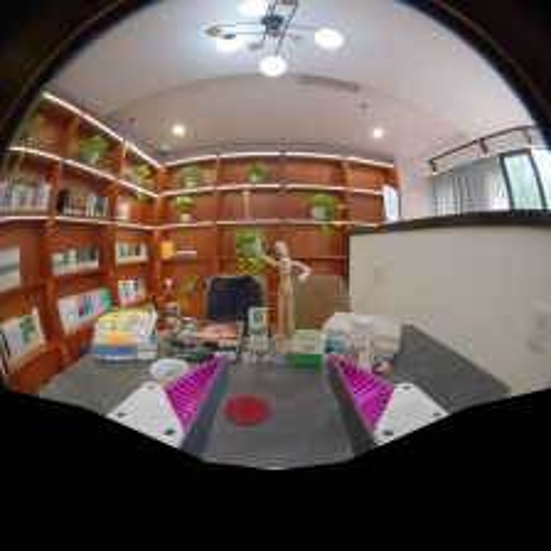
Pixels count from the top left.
[request] If you measured straight from the point at (345,170) to the point at (286,153) with a ruler, what would you get?
[reply] around 0.80 m
[request] Estimate the camera's range to the point at (416,212).
[reply] around 2.48 m
[request] Give the pixel coordinates of a grey worktop. It may not be in the frame, in which case answer "none".
[reply] (284,431)
[request] Give a pixel on a flat red round disc, and its distance along the optical axis in m. It may not be in the frame, in which case answer "none".
[reply] (247,409), 0.37 m
